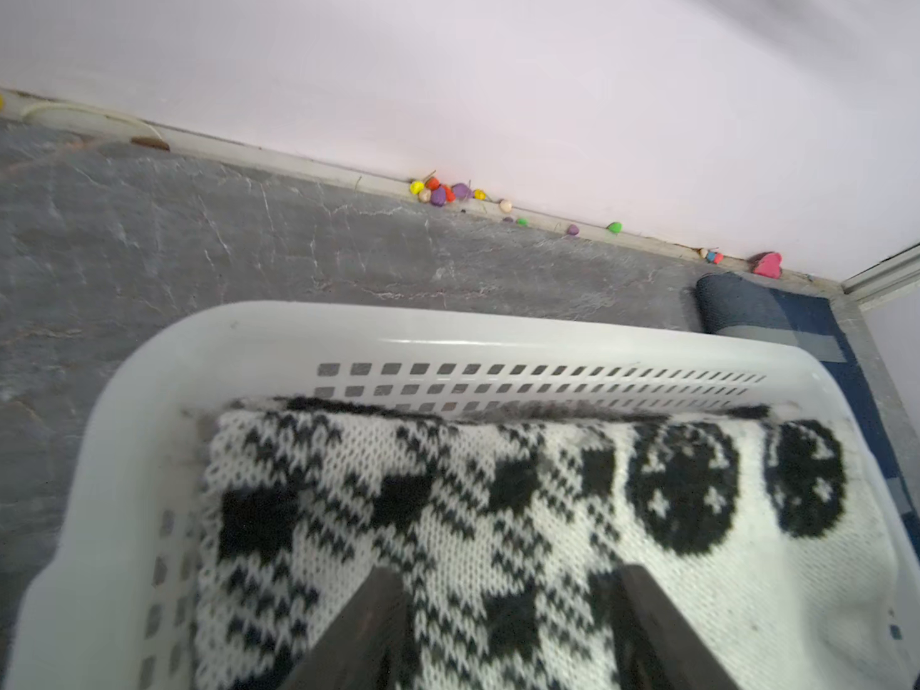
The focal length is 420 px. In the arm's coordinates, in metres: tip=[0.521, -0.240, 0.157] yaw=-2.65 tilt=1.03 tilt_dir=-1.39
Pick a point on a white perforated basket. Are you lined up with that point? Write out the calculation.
White perforated basket: at (102, 650)
Spot straight below the gripper: (431, 587)
Gap right in the image ≈ -0.075 m
Gap up in the image ≈ -0.011 m
Image right, in the arm's axes = (cos(yaw), sin(yaw)) = (cos(-2.65), sin(-2.65)) = (-0.882, -0.472)
Image up, in the arm's axes = (-sin(yaw), cos(yaw)) = (0.472, -0.882)
Move = gap right * image right + gap up * image up = -0.075 * (-0.882, -0.472) + (-0.011) * (0.472, -0.882) = (0.061, 0.045) m
Goal = tip + move = (0.521, -0.240) + (0.061, 0.045) = (0.582, -0.195) m
Distance to move = sqrt(0.061^2 + 0.045^2) = 0.076 m
Lined up (within 0.02 m)? 0.076 >= 0.02, so no
